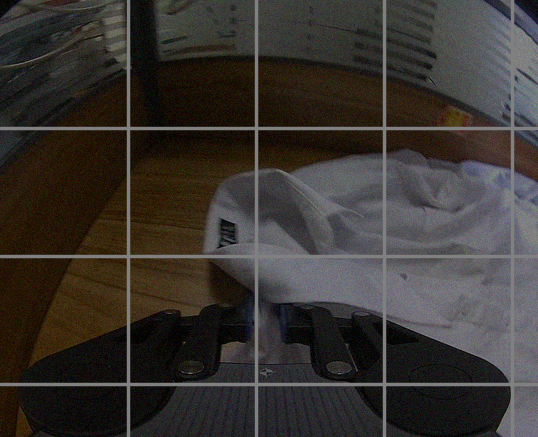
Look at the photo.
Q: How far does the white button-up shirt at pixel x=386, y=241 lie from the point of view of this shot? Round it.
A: approximately 0.21 metres
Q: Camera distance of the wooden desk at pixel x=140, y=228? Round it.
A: approximately 0.24 metres
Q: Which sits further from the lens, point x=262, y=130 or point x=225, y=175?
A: point x=262, y=130
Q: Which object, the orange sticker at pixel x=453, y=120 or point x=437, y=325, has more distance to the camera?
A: the orange sticker at pixel x=453, y=120
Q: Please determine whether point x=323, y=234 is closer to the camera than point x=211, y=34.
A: yep
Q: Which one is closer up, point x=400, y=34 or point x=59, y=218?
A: point x=59, y=218
